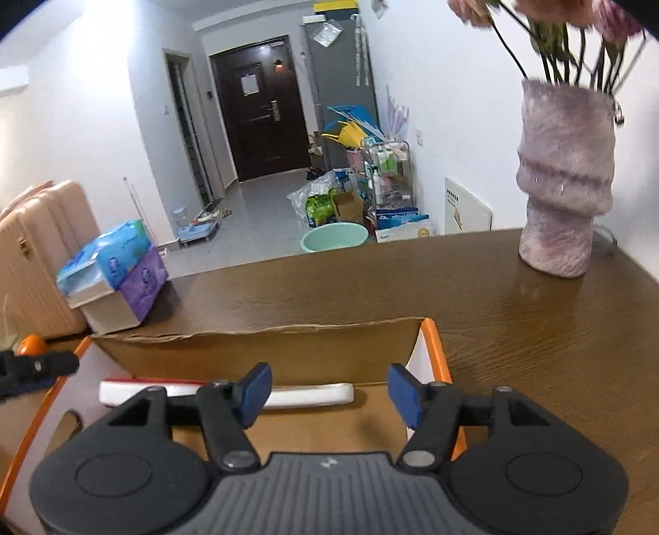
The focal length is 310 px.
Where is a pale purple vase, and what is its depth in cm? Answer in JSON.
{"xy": [568, 138], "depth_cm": 21.2}
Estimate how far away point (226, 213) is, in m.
3.21
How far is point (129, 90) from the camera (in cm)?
164.4
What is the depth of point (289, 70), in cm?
340.3
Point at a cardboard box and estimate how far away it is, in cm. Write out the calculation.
Location: (349, 205)
Edge pixels: (335, 208), (363, 207)
Size in the image = √((363 − 335)² + (208 − 207)²) = 28 px
Actual size ≈ 19.7 cm
Depth = focal length × actual size ÷ size in the image = 310 × 19.7 ÷ 28 = 218.1 cm
